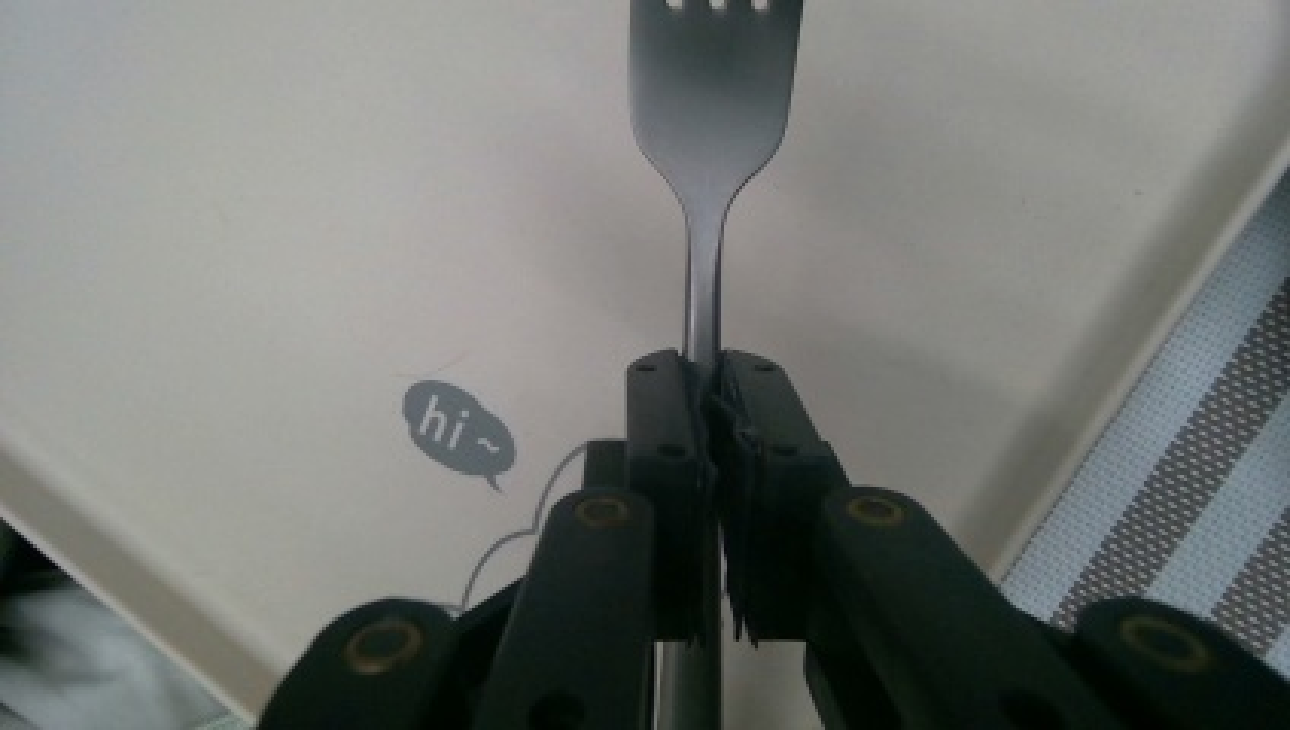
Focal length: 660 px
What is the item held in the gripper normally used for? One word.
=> Eating
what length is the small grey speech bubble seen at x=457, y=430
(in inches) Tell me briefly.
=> Estimated 1.3 inches.
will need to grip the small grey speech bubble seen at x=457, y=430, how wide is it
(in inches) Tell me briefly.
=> It's about 0.7 inches across.
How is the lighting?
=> Dim and a bit dull
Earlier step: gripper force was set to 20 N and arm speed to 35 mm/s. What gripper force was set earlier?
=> 20 N
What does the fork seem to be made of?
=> It seems to be made of metal.
